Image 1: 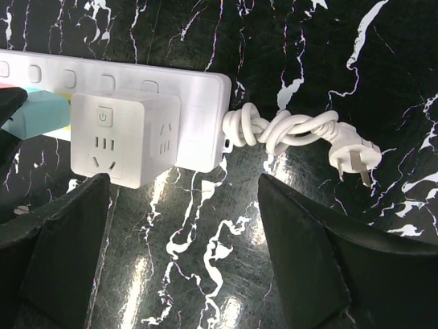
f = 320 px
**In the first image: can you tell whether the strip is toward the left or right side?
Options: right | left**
left

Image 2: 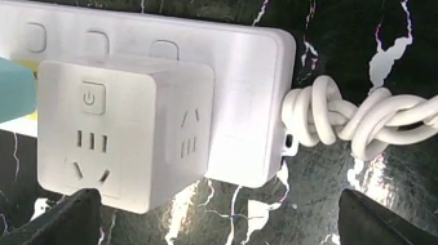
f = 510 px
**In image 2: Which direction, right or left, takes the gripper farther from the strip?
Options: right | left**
right

